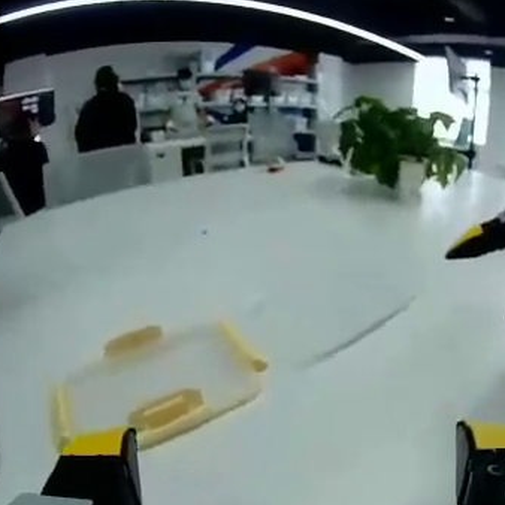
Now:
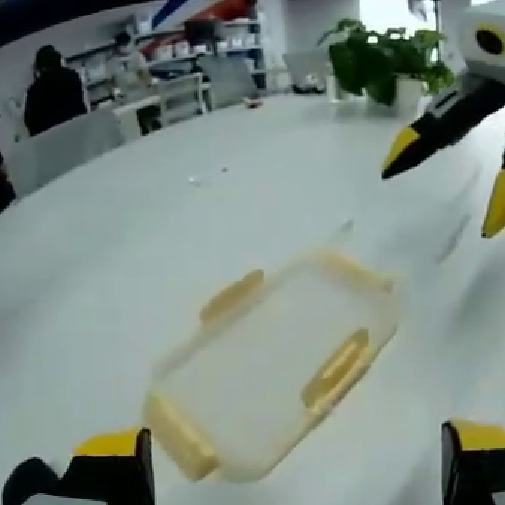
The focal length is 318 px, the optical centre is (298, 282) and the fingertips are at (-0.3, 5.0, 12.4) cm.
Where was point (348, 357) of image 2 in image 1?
[172, 407]
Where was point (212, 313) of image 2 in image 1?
[114, 350]
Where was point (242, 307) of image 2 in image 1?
[142, 353]
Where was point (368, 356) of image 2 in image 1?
[206, 413]
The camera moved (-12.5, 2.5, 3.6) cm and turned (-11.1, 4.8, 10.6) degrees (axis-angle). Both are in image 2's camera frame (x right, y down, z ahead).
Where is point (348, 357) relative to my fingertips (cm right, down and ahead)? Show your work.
Match in image 1: (172, 407)
Lens distortion: too large to triangulate
Estimated depth ~ 17.9 cm
Right of the camera ~ 2.9 cm
Down from the camera ~ 4.4 cm
Offset = (right, down, depth) - fingertips = (2.9, 4.4, 17.9) - (-0.3, 5.0, 12.4) = (3.2, -0.6, 5.5) cm
Would the fingertips close on that exact spot? no
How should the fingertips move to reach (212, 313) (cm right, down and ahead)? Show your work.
Match in image 1: (114, 350)
Lens distortion: too large to triangulate
Estimated depth ~ 21.9 cm
Right of the camera = (x - centre x) * depth / focal length = (212 - 298) * 21.9 / 318 = -5.9 cm
Down from the camera = (y - centre y) * depth / focal length = (313 - 282) * 21.9 / 318 = 2.1 cm
Offset = (right, down, depth) - fingertips = (-5.9, 2.1, 21.9) - (-0.3, 5.0, 12.4) = (-5.6, -2.9, 9.5) cm
Would the fingertips close on that exact spot? no
